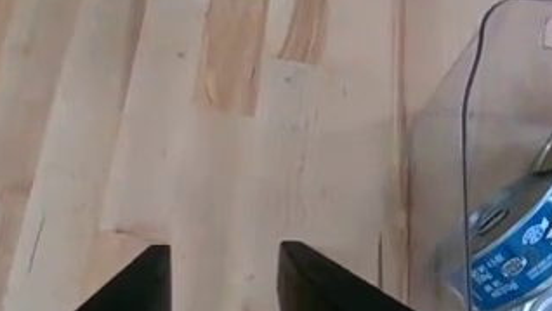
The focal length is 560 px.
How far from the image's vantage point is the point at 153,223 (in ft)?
1.122

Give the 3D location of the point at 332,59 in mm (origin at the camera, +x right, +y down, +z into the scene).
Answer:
(38, -67, 413)

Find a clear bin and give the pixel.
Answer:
[500,167]

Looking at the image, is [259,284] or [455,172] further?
[455,172]

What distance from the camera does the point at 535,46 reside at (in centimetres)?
35.7

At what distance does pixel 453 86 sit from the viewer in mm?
426

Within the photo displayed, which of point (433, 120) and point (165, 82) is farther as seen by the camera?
point (433, 120)

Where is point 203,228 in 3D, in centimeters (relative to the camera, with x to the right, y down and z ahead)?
(-4.5, 4.5, 34.8)

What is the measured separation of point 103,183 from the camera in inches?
13.57

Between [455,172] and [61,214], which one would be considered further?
[455,172]

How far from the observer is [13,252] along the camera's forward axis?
0.317 meters

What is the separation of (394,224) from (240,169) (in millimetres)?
105

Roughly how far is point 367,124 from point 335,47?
0.061 m

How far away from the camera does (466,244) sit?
0.303m

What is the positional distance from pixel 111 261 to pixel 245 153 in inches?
4.36

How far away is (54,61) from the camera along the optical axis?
36.8 cm

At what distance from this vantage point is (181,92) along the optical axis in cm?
37.9

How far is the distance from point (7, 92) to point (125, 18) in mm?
98
